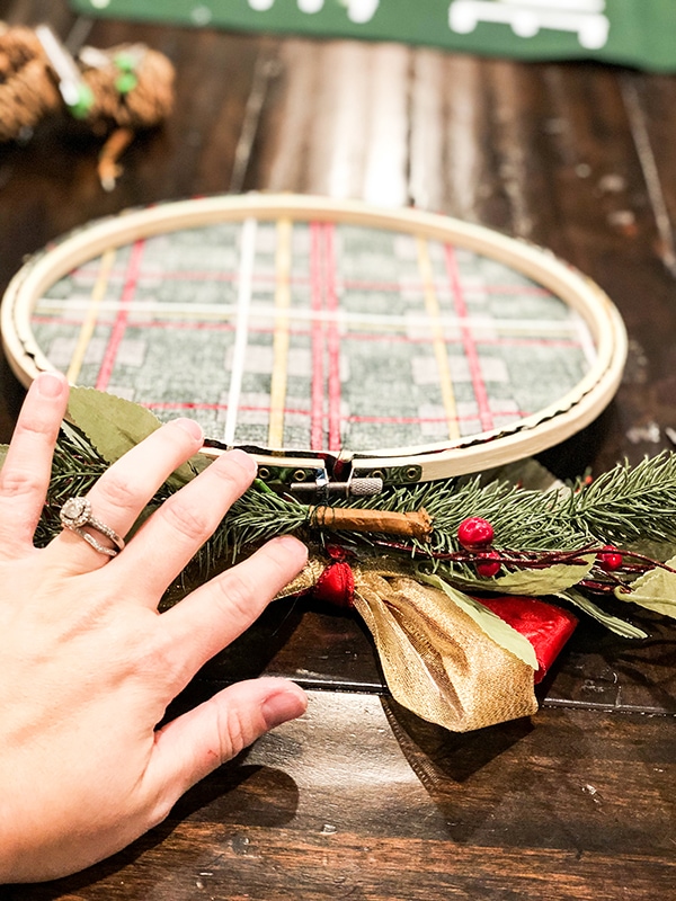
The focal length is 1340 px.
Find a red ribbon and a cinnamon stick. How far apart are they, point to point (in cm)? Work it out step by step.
Red ribbon: at (505, 606), depth ≈ 45.7 cm
Cinnamon stick: at (373, 520), depth ≈ 43.8 cm
Gap across the image ≈ 5.5 cm
Depth gap = 45.7 - 43.8 = 1.9 cm
Distance = √(gap across the image² + depth gap²) = √(5.5² + 1.9²) = 5.8 cm
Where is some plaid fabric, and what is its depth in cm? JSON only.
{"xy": [316, 337], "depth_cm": 53.4}
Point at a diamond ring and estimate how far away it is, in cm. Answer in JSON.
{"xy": [85, 519], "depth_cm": 40.2}
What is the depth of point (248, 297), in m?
0.55
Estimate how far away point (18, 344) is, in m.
0.49
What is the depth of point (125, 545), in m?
0.41
